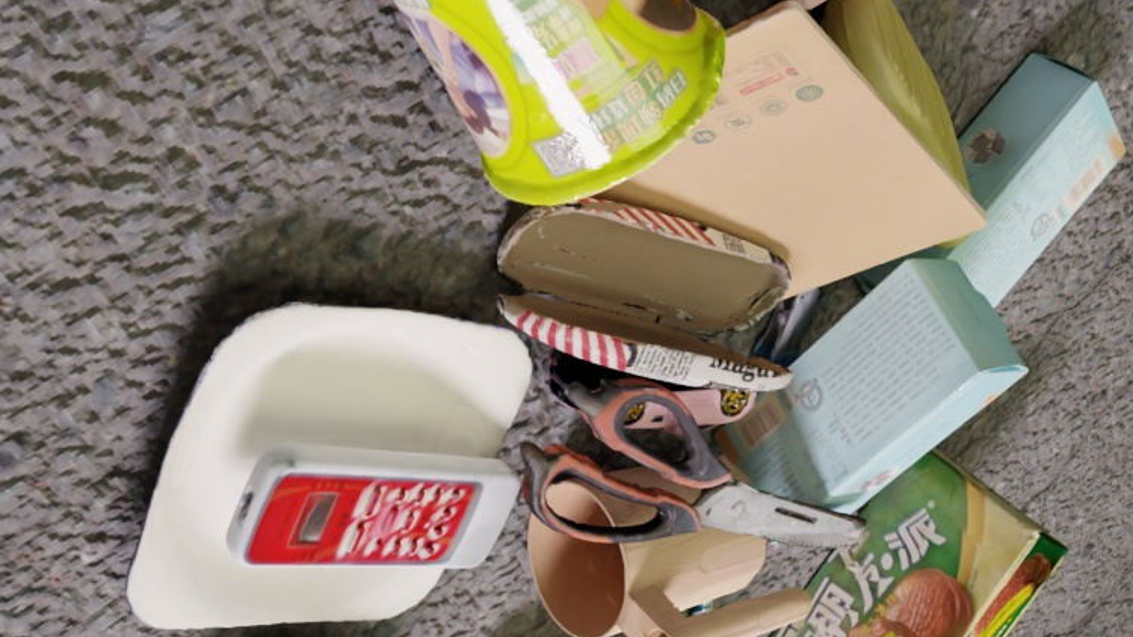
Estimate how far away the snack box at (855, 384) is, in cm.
75.8
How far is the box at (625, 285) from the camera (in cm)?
65.5
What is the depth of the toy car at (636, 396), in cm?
70.9
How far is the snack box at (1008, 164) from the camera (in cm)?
81.4
